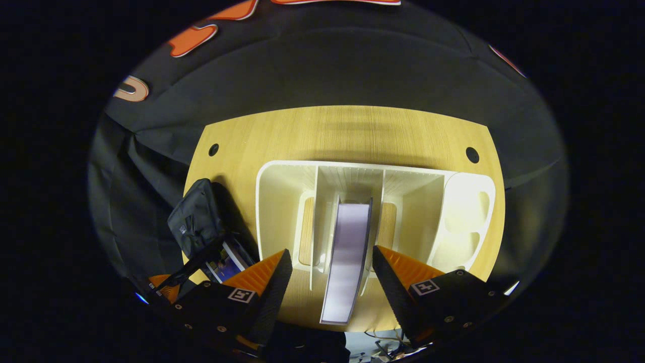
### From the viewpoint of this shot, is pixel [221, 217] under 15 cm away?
No.

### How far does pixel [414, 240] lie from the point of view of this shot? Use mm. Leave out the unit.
239

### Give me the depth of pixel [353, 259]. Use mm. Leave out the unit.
116

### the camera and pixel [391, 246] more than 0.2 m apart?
Yes.

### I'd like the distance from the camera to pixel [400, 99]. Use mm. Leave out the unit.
299

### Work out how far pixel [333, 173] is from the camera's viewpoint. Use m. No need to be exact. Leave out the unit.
0.21

